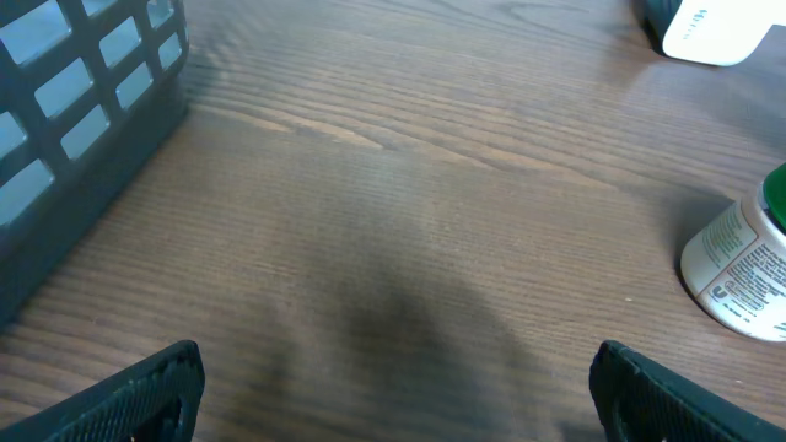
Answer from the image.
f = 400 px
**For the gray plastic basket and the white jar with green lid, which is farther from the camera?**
The white jar with green lid

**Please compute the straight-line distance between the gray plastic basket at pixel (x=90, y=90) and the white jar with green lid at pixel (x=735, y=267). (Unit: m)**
Approx. 0.300 m

